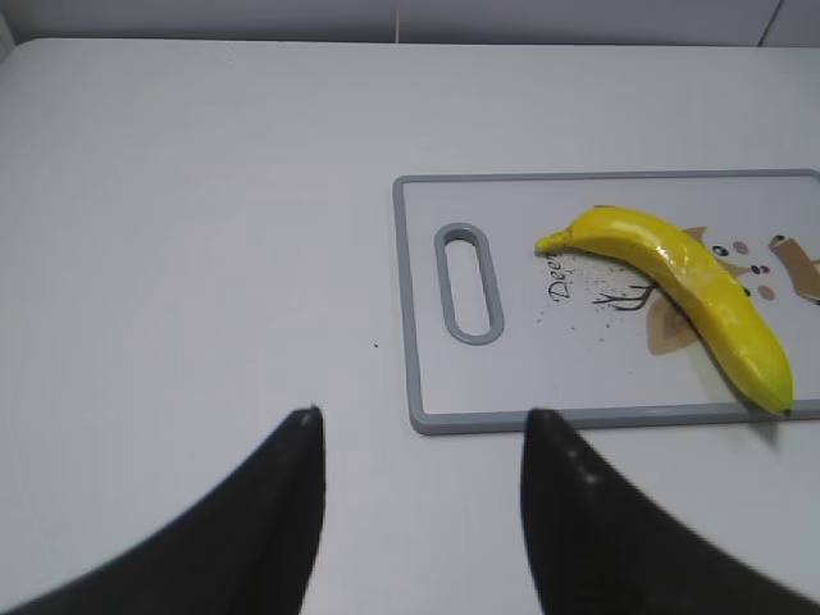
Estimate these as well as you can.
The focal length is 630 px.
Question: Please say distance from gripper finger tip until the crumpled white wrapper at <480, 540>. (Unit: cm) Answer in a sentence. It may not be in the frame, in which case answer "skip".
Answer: skip

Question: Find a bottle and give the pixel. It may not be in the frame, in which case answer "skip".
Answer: skip

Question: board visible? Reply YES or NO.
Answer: YES

